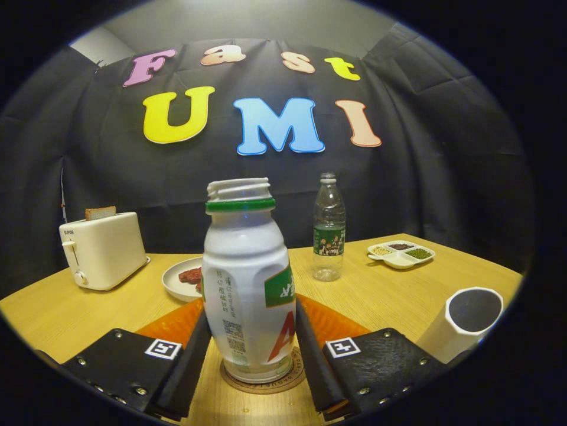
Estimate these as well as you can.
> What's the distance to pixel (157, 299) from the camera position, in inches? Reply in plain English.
The range from the camera to pixel (157, 299) is 8.9 inches.
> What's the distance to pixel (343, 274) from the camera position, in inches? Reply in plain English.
The range from the camera to pixel (343, 274) is 13.0 inches.
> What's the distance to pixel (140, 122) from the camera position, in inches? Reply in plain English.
The range from the camera to pixel (140, 122) is 19.9 inches.
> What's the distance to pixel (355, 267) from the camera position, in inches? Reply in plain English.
The range from the camera to pixel (355, 267) is 14.1 inches.
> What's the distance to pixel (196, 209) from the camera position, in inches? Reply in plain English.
The range from the camera to pixel (196, 209) is 23.4 inches.
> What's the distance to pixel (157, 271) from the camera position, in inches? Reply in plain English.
The range from the camera to pixel (157, 271) is 13.7 inches.
